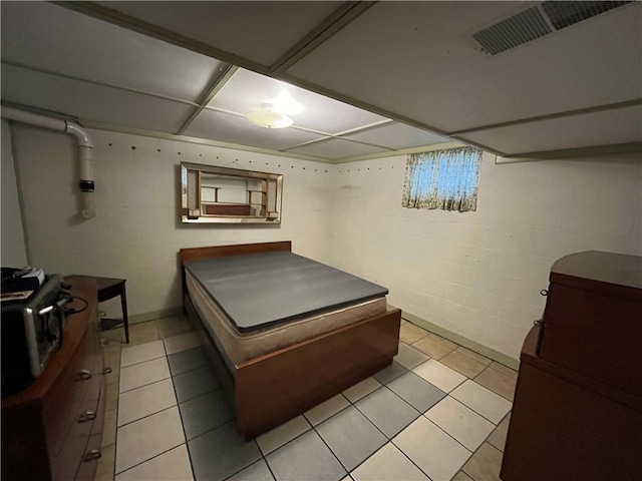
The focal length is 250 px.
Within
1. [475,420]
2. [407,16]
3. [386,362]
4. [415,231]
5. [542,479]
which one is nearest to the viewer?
[407,16]

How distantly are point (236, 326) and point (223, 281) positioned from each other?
95 cm

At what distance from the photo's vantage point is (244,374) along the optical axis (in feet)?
4.82

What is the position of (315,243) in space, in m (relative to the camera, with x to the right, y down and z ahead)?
(-0.09, 0.04, 4.35)

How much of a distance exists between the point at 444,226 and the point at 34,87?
141 inches

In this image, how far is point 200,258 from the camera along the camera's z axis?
3.25 meters

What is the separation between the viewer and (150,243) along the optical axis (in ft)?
9.64

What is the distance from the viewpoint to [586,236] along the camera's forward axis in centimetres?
196

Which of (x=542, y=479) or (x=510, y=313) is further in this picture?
(x=510, y=313)

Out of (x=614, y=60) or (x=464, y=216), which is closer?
(x=614, y=60)

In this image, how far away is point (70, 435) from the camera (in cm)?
99

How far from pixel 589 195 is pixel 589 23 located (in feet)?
5.99

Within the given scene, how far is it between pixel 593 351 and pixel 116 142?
3896 millimetres

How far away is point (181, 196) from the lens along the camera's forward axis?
302 centimetres

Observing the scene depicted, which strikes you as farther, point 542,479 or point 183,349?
point 183,349

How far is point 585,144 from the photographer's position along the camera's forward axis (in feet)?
6.04

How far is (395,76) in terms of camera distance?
1062 mm

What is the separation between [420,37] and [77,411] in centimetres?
196

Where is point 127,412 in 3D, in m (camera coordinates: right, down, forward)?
(-1.32, 1.18, 1.73)

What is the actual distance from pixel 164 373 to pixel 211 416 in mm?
701

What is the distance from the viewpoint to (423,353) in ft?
8.48

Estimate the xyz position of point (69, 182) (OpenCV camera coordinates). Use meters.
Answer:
(-2.42, -0.56, 2.44)

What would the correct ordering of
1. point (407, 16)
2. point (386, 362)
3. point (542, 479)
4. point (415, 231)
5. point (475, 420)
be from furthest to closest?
point (415, 231), point (386, 362), point (475, 420), point (542, 479), point (407, 16)
